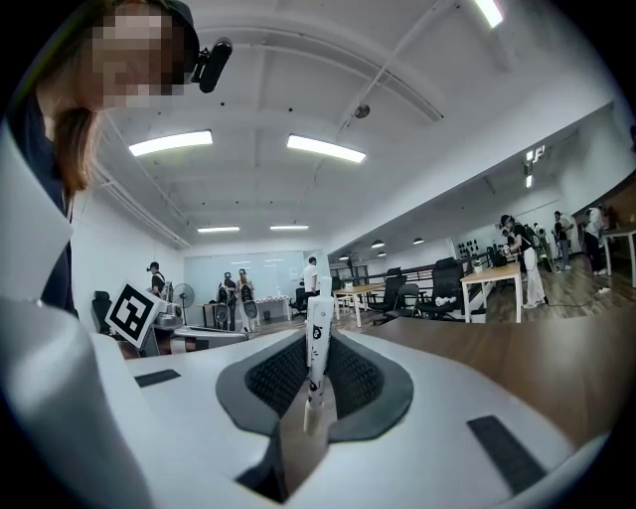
Distance of the white marker located at (316, 343) relative to the point at (199, 221)? I need it in m. Number only.
6.01
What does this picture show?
It shows a wide-angle view from a gripper holding a slim white object with dark markings in a large, bright workspace with several people.
Quick one: the point at (276, 149) or the white marker located at (316, 343), which is farther out from the camera?
point at (276, 149)
Distance of the point at (279, 207) from camera < 3 meters?
No
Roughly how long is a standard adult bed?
A standard adult bed is roughly 2 metres long.
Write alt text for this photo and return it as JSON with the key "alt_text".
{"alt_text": "Fisheye view from a gripper holding a slim white object with black markings, with people and tables in a large white room behind it."}
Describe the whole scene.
A white and grey gripper in the foreground holds a slim white object with black markings, next to a brown wooden surface. A person with long hair and a dark cap leans in at the upper left, and a black and white square tag is visible below them. Behind is a large white room with ceiling lights, tables, black office chairs and several people standing around.
